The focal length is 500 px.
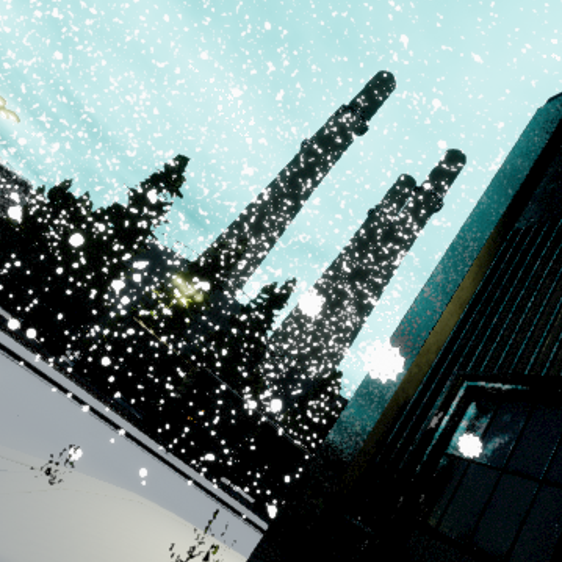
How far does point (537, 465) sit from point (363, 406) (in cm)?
189

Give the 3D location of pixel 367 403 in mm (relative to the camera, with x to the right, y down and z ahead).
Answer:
(874, 1225, 5007)

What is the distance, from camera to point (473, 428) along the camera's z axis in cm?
409

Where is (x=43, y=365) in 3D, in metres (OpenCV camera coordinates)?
(-10.35, 3.70, 22.47)

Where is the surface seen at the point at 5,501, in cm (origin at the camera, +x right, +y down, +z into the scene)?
(-252, 203, 477)

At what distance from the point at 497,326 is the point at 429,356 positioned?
0.73m

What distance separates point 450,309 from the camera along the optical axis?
510 cm

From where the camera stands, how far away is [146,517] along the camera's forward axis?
8.56m

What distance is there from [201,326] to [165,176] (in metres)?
13.8

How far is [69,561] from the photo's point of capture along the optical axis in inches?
180

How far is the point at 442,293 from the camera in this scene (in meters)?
5.36

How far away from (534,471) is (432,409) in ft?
3.78

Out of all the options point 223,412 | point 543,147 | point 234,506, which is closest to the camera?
point 543,147

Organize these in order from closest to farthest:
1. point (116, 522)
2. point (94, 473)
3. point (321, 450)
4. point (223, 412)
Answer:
point (321, 450)
point (116, 522)
point (94, 473)
point (223, 412)

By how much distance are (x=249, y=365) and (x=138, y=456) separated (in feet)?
106

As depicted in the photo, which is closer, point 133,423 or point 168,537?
point 168,537

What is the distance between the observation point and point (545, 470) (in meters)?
3.29

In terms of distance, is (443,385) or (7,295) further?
(7,295)

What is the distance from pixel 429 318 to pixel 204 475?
2745 cm

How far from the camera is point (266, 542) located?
4684mm

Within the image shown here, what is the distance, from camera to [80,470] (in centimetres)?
988

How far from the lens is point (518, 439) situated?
12.0ft

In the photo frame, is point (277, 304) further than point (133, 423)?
Yes
